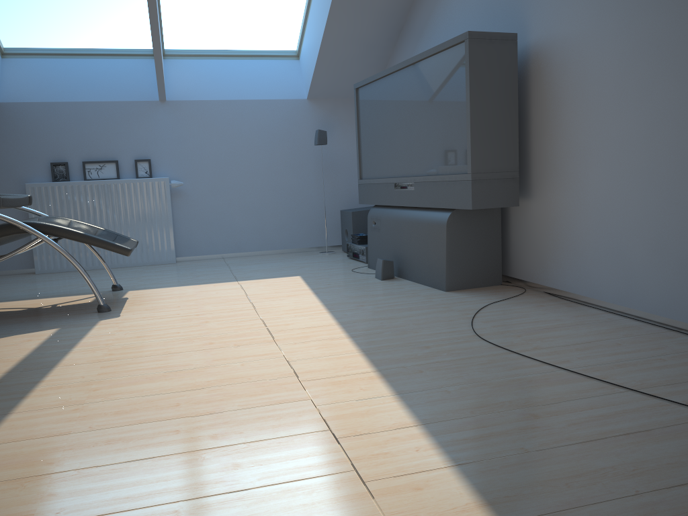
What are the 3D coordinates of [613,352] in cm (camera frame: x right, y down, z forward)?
(101, 35, 223)

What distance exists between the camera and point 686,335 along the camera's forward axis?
2403 mm

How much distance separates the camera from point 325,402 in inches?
73.4

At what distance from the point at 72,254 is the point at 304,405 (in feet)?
13.8

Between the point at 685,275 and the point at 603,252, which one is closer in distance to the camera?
the point at 685,275

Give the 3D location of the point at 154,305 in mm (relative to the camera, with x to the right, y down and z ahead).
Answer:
(-1140, 284, 3578)

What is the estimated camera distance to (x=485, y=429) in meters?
1.61

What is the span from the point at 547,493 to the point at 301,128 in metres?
4.99

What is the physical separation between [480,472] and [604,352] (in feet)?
3.59

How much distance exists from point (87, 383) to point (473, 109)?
7.61 feet

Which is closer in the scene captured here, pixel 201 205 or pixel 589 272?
pixel 589 272

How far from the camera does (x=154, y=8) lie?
4.46 metres

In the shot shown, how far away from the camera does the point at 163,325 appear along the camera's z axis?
303 centimetres

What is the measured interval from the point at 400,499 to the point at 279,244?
15.6ft

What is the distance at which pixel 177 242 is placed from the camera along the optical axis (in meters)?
5.67

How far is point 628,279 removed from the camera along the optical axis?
2.74 meters

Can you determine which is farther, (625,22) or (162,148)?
(162,148)

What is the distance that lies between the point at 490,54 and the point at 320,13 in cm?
229

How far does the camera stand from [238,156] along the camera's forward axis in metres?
5.73

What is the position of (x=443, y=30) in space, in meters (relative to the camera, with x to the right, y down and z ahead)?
(0.73, -1.67, 4.37)

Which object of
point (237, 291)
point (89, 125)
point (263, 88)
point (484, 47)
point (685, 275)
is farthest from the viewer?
point (263, 88)

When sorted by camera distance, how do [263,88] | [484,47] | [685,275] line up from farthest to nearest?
[263,88] → [484,47] → [685,275]

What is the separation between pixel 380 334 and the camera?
265 centimetres
